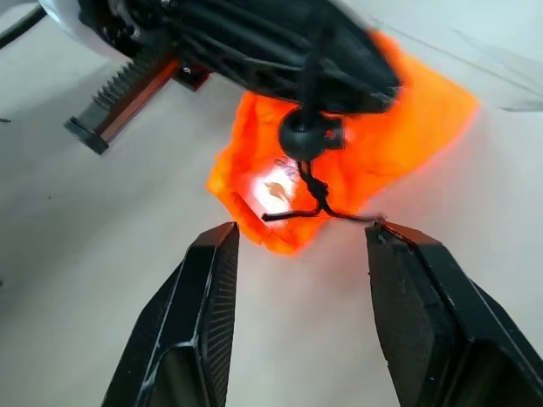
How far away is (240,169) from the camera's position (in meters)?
0.183

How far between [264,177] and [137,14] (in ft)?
0.302

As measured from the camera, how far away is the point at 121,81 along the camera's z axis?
0.130 m

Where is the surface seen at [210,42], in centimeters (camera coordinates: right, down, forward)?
(-1.8, -4.9, 10.5)

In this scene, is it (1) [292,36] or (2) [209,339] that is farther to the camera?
(1) [292,36]

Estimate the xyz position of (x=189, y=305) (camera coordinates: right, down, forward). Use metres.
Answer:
(-0.015, 0.019, 0.065)

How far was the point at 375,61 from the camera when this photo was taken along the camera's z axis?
3.79 inches

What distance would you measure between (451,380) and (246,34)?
0.319 ft

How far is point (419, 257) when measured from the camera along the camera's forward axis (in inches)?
2.84

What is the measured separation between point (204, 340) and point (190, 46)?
0.321 feet

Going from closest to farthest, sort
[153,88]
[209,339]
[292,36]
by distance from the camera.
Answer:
[209,339], [292,36], [153,88]

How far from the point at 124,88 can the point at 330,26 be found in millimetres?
81

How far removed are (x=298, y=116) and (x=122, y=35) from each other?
0.269ft

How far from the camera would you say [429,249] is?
0.239 feet

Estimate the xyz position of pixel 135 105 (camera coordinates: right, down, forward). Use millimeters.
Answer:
(-53, -38, 134)

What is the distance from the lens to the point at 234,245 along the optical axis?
0.355 feet

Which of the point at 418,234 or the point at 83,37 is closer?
the point at 418,234

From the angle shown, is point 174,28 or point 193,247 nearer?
point 193,247

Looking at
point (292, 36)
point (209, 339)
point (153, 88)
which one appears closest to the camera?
point (209, 339)

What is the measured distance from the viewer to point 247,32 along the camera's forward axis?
0.324 ft

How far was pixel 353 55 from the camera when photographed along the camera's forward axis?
0.311ft

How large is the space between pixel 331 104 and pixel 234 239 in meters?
0.051

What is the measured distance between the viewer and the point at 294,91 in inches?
4.13
